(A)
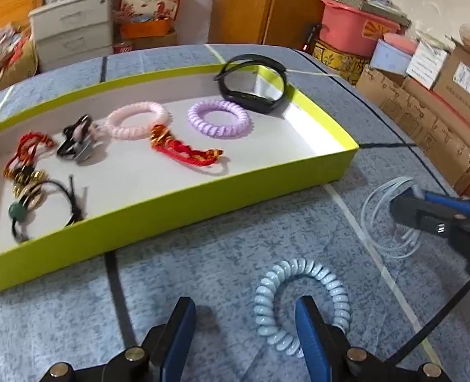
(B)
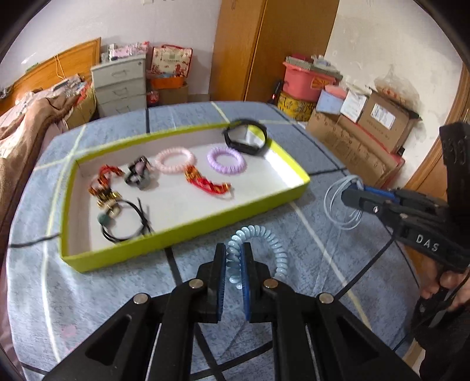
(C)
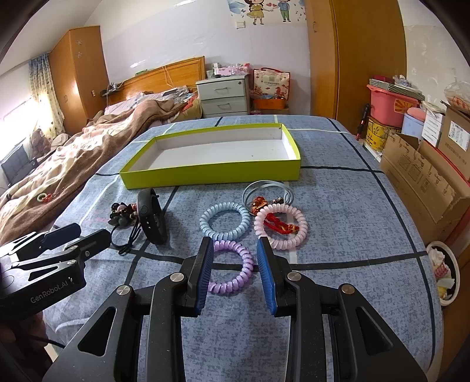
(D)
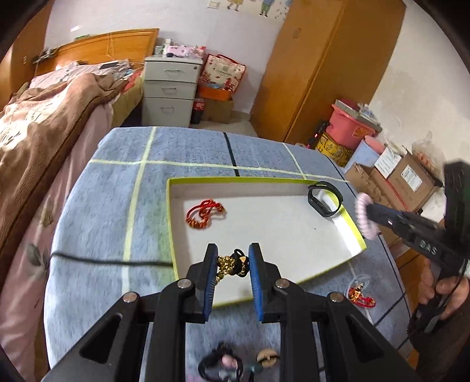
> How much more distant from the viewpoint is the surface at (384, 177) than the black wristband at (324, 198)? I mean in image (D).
0.412 meters
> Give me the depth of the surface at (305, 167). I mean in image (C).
0.259 meters
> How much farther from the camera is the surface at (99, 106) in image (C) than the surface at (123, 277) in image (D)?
1.489 meters
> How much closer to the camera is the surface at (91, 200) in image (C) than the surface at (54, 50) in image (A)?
0.653 meters
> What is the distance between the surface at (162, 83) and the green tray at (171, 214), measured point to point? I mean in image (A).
0.153 meters
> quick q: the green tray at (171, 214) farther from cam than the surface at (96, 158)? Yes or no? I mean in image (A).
no
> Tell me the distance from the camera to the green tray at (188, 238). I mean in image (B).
0.161 meters
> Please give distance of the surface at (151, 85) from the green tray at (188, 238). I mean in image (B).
1.530 meters
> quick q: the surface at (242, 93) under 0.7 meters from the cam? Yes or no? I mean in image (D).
no
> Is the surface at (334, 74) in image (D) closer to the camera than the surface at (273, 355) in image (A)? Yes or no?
no
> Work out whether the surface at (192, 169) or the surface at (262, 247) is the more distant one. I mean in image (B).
the surface at (192, 169)
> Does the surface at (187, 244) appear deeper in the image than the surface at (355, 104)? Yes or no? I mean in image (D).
no
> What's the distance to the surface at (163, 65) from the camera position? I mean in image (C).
1.468 meters
